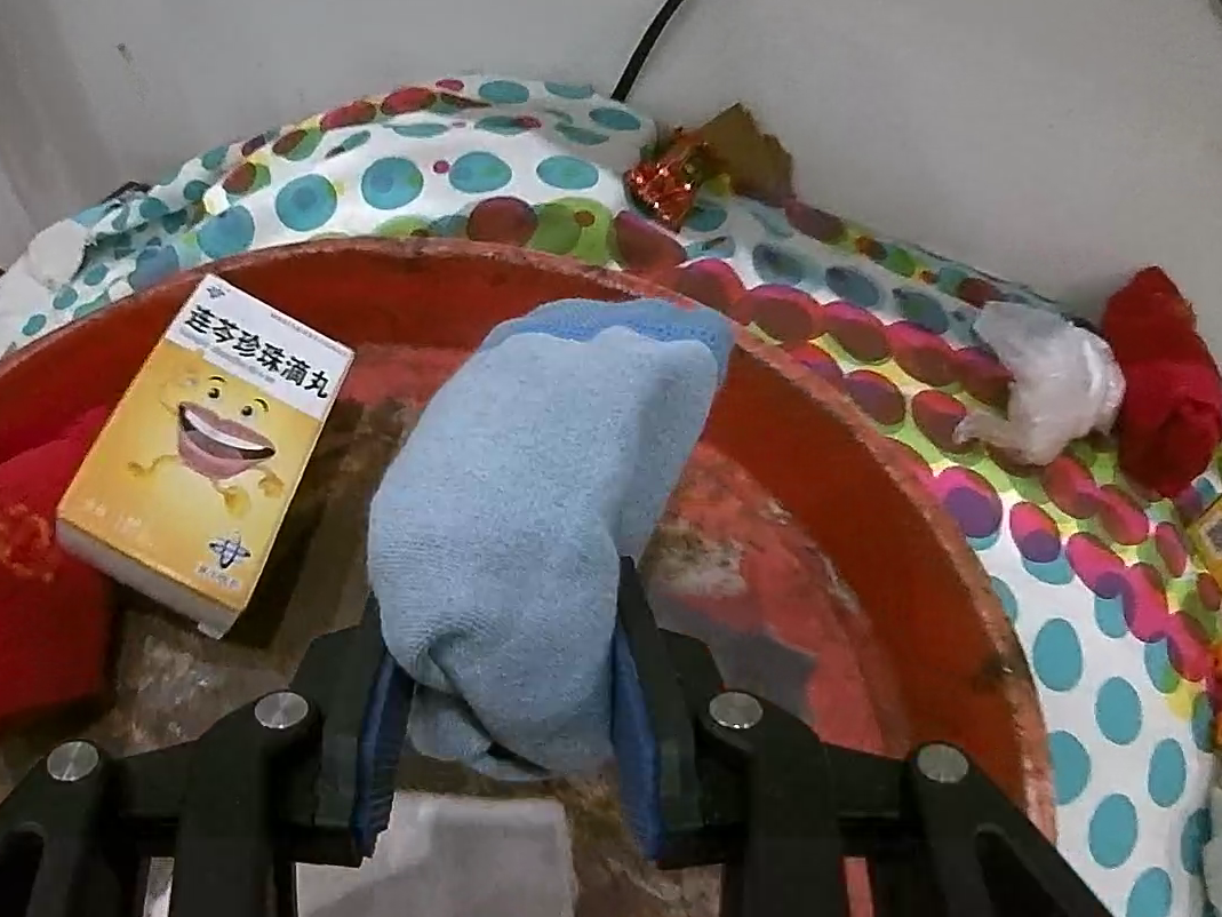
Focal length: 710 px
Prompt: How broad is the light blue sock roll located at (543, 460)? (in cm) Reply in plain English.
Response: The real-world width of the light blue sock roll located at (543, 460) is close to 4.1 cm.

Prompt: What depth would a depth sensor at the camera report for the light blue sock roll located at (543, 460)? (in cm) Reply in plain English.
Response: The distance between the camera and the light blue sock roll located at (543, 460) comes out to 10.4 cm.

